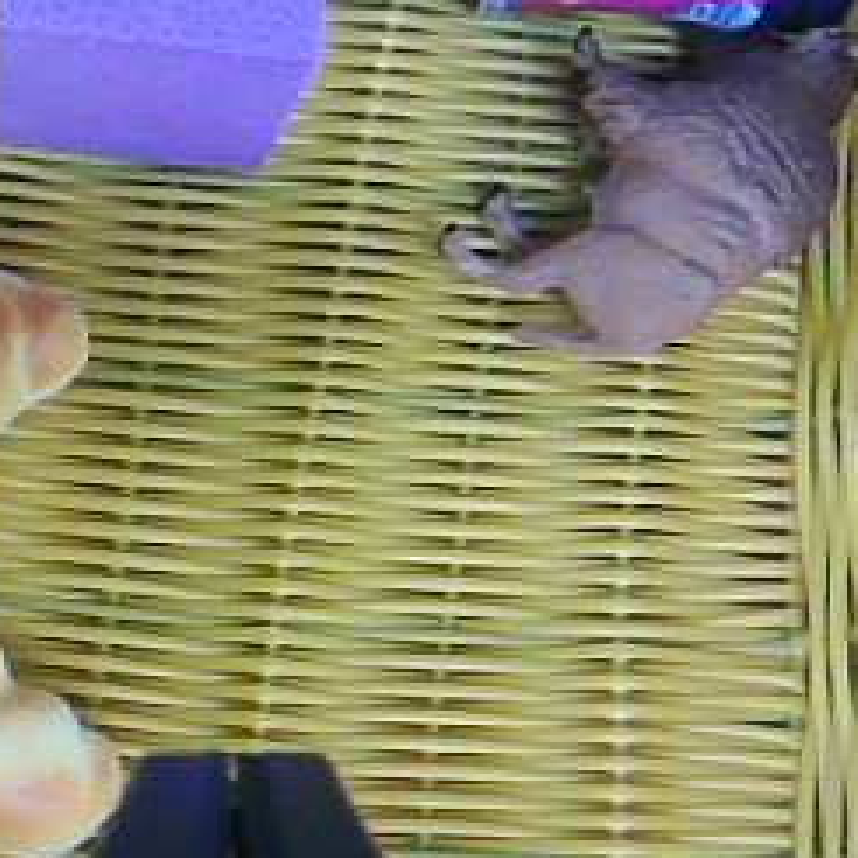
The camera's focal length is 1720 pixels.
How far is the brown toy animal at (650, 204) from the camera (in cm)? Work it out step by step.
Physical size ≈ 8.0 cm
Edges: (553, 346), (768, 35)
Size in pixels = √((768 - 553)² + (346 - 35)²) = 378 px
Depth = focal length · physical size / size in pixels = 1720 · 8.0 / 378 = 36.4 cm
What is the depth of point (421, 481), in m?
0.35
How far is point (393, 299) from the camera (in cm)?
36.3
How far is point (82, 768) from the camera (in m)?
0.31
